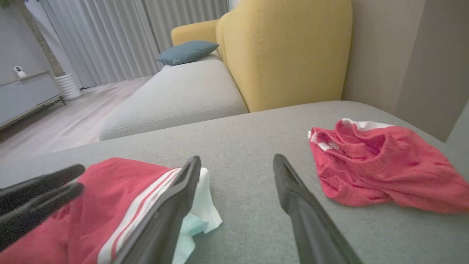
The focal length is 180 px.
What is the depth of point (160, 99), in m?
0.72
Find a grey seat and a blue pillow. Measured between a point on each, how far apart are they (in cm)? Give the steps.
Grey seat: at (394, 235), depth ≈ 17.7 cm
Blue pillow: at (184, 53), depth ≈ 157.6 cm
Offset across the image ≈ 109.2 cm
Depth offset = 157.6 − 17.7 = 139.9 cm
Distance = √(offset across the image² + depth offset²) = √(109.2² + 139.9²) = 177.5 cm
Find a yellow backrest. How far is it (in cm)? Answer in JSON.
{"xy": [284, 37], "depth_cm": 49.0}
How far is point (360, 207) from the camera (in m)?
0.21
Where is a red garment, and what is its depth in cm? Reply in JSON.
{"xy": [380, 167], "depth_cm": 19.5}
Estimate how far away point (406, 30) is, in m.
0.38
